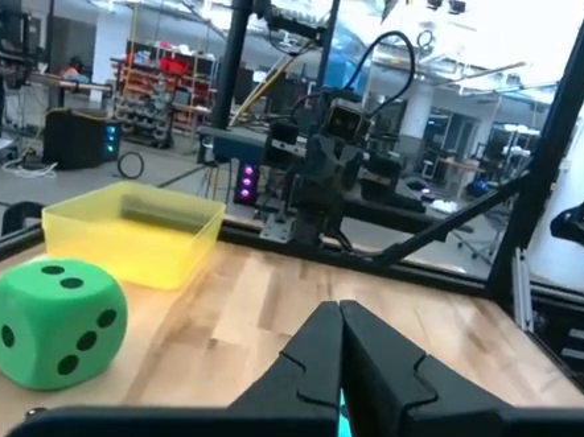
I need to center on the teal dice at (54, 309). Shift left or right? Tell me briefly.
=> My answer: left.
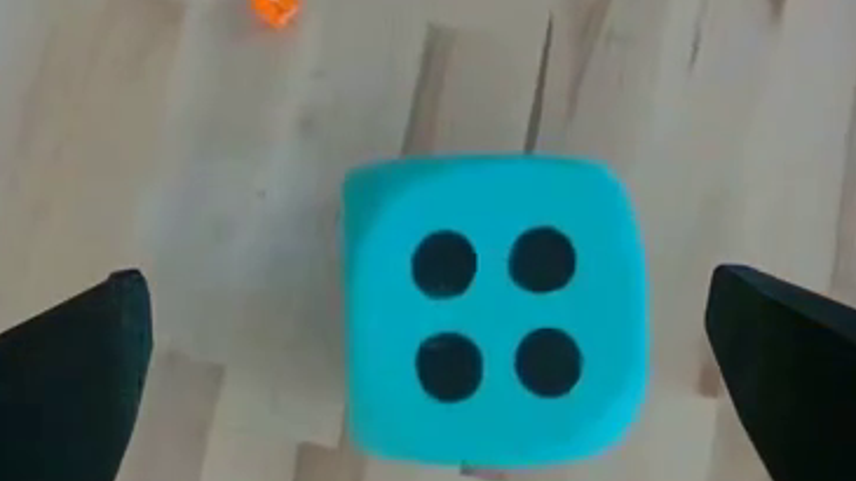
I need to center on the die at (493, 247). Shift left or right? Tell me briefly.
=> My answer: right.
